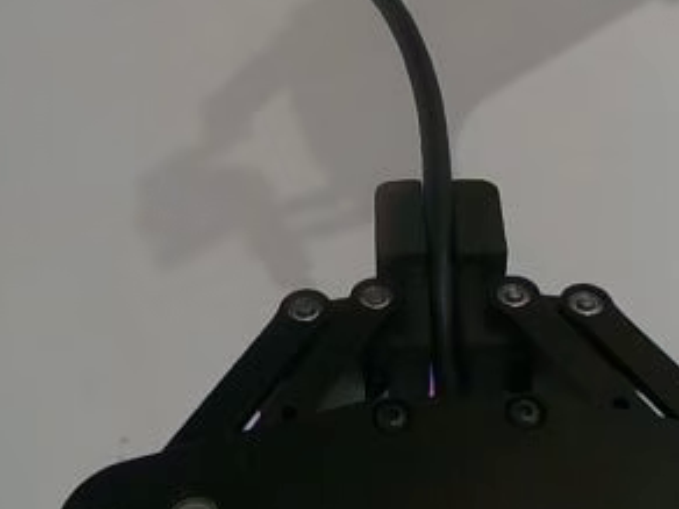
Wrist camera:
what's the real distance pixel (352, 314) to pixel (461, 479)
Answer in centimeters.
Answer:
4 cm.
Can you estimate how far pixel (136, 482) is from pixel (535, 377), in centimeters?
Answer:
6 cm.
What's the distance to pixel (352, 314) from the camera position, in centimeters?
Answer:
16 cm.
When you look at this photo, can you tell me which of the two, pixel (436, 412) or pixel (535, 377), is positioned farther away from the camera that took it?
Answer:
Pixel (535, 377).
